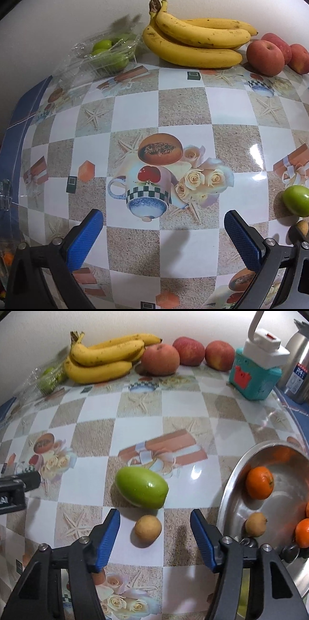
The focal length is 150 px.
[INFO] lens-to-point at (x=121, y=58) distance: 20.8 cm
[INFO] depth margin the point at (x=90, y=104) over the point at (x=150, y=271): 9.0 cm
[INFO] estimated depth of the point at (x=219, y=171): 15.1 cm
